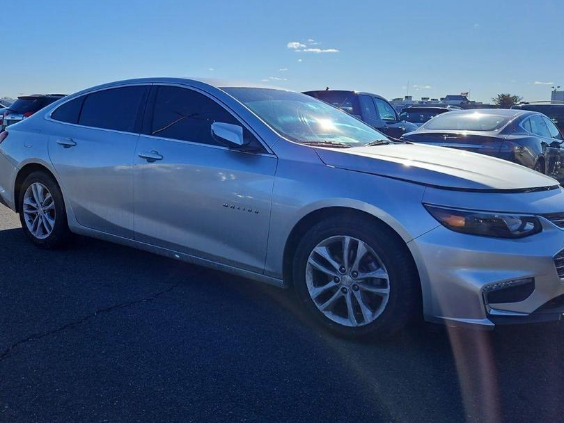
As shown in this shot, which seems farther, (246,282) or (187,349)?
(246,282)

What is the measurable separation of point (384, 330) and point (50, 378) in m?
1.87

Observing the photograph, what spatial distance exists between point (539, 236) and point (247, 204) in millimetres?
1777

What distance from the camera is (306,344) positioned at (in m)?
3.22

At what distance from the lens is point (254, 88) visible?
424cm

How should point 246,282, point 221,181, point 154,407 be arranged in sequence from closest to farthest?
point 154,407 < point 221,181 < point 246,282

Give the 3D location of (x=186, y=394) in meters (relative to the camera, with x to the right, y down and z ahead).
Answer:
(-0.48, 0.92, 2.62)

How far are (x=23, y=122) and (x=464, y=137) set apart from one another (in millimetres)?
5270

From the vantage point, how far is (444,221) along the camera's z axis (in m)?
2.90

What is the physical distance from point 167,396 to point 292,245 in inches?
49.3

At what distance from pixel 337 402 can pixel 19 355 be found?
1.81 meters

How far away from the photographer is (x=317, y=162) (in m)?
3.32

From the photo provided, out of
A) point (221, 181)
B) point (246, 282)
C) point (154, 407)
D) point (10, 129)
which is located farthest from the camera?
point (10, 129)

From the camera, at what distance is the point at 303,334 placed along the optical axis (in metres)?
3.34

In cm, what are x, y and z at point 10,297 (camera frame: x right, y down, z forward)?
(-200, 63, 375)

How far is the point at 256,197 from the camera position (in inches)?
136

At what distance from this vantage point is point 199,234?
12.4ft

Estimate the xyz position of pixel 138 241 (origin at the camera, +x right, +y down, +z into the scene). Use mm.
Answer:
(-1177, 242, 4214)

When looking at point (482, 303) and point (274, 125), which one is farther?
point (274, 125)

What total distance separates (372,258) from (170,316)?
144cm

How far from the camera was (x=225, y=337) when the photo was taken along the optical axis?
326 cm

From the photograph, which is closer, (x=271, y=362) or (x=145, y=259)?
(x=271, y=362)

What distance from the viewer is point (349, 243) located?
3.15m
